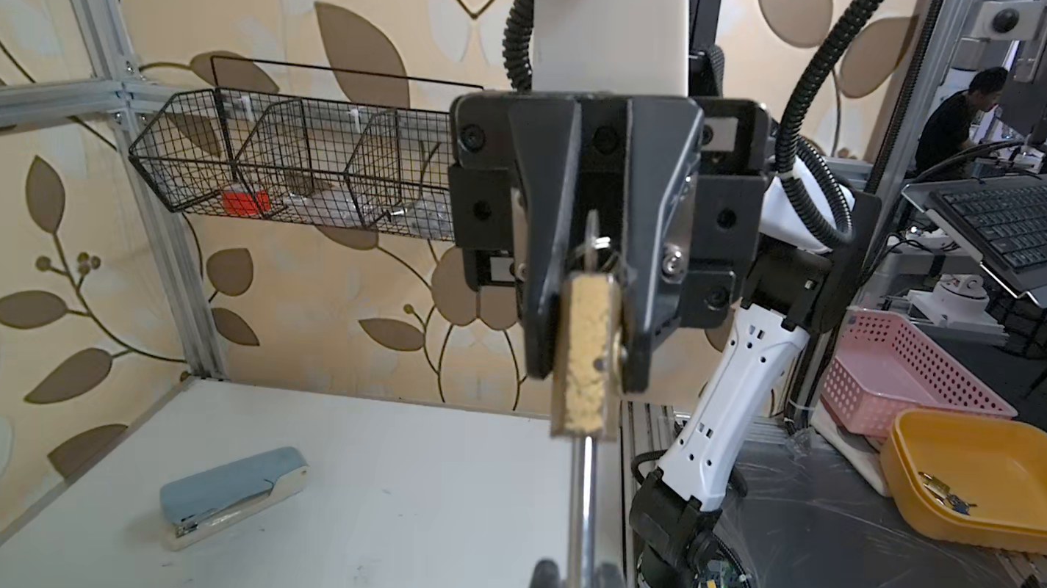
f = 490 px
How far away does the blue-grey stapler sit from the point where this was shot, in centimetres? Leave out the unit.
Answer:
57.2
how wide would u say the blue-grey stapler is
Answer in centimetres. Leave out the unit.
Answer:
6.7
